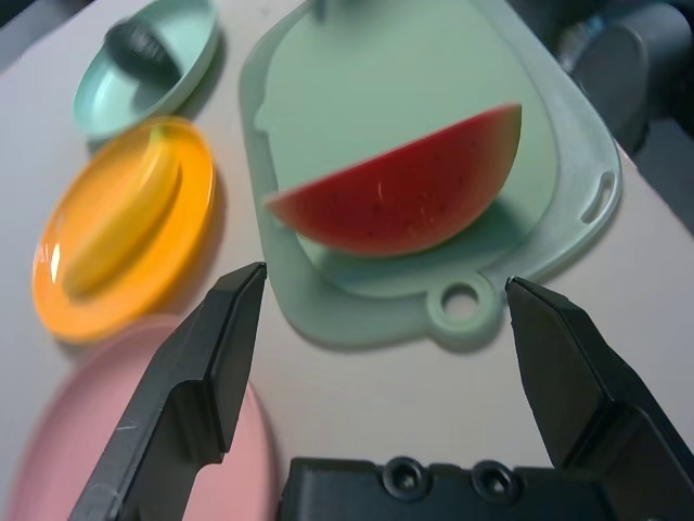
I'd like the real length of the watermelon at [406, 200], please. ~11.3 cm
